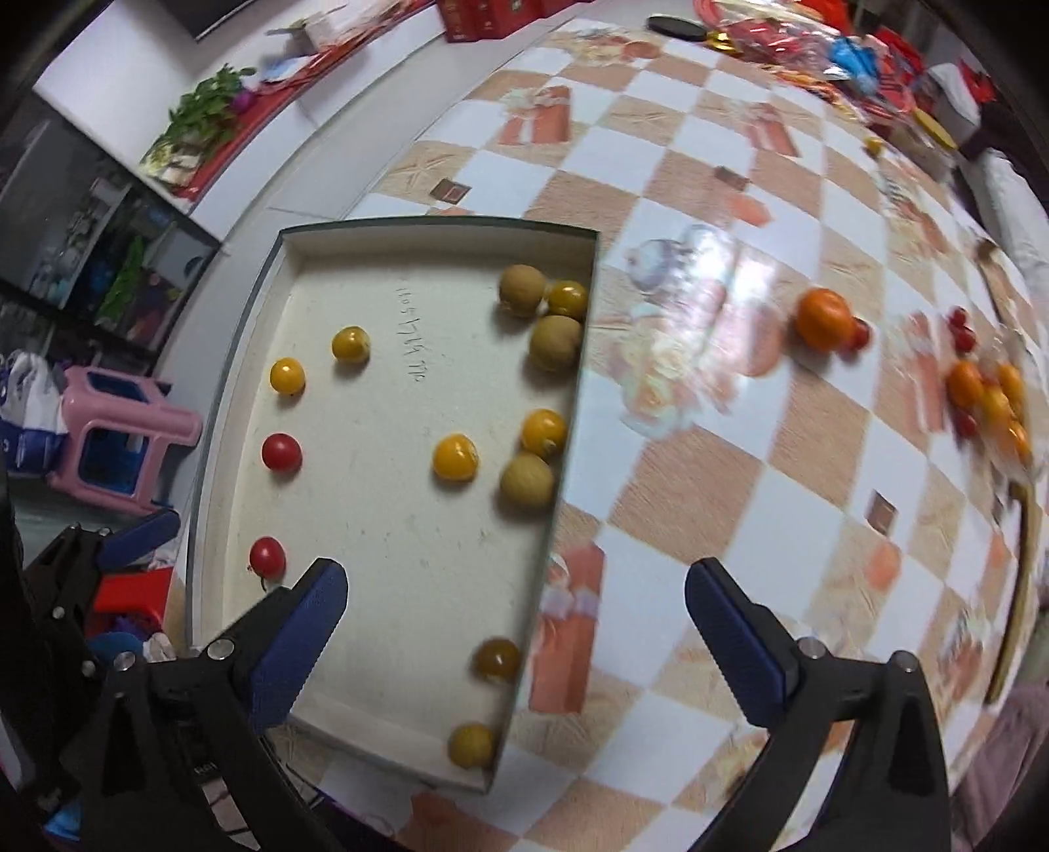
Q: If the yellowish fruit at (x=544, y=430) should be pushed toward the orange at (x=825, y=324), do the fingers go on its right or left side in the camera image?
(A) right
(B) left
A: (B)
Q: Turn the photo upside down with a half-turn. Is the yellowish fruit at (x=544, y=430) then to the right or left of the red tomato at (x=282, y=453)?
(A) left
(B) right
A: (A)
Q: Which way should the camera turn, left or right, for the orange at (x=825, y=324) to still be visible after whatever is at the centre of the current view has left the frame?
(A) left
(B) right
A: (B)
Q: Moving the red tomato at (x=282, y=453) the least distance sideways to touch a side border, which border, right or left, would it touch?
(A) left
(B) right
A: (A)
